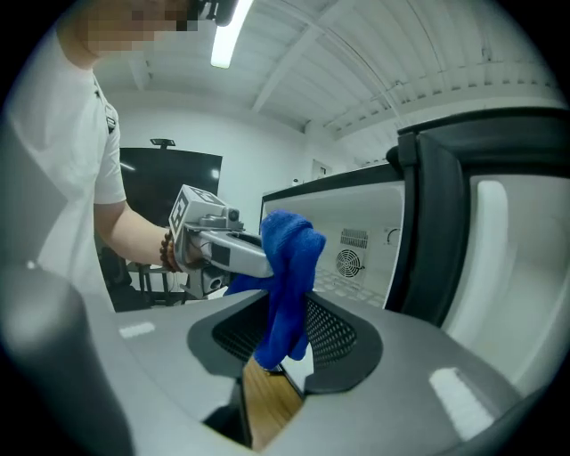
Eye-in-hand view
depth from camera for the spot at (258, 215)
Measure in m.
1.81 m
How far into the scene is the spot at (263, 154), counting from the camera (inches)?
71 in
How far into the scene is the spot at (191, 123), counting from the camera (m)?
1.27 m
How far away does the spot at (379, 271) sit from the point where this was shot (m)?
0.29 m
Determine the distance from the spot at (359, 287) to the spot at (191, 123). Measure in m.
2.29 m
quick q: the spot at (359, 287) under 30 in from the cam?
yes
